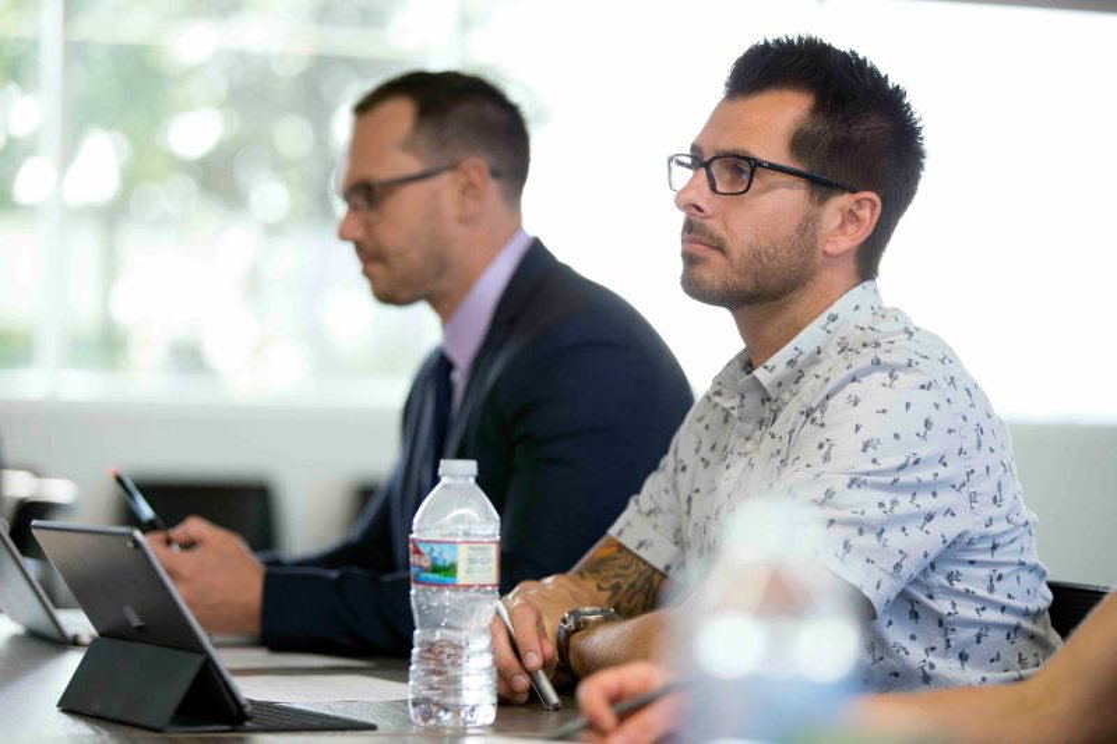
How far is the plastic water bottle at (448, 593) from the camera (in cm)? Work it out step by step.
Edges: (456, 458), (453, 728)
Physical size ~ 22.0 cm
Size in pixels = sqrt((456 - 453)**2 + (728 - 458)**2) = 270 px
Focal length ~ 3800 px
Depth = focal length * physical size / size in pixels = 3800 * 22.0 / 270 = 309.6 cm
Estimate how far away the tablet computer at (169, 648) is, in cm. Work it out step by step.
Edges: (33, 525), (373, 728)
Physical size ~ 30.9 cm
Size in pixels = sqrt((373 - 33)**2 + (728 - 525)**2) = 396 px
Depth = focal length * physical size / size in pixels = 3800 * 30.9 / 396 = 296.5 cm
